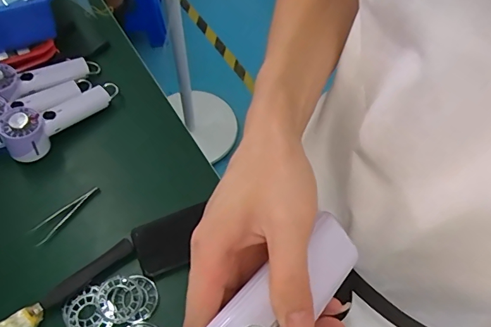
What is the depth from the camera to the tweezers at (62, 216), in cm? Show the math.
Edge pixels: (35, 246), (99, 188)
Real size parallel to the image plane ≈ 12.7 cm
Size in pixels = √((99 − 35)² + (246 − 188)²) = 86 px
Focal length ≈ 430 px
Depth = focal length × real size / size in pixels = 430 × 12.7 / 86 = 63.5 cm
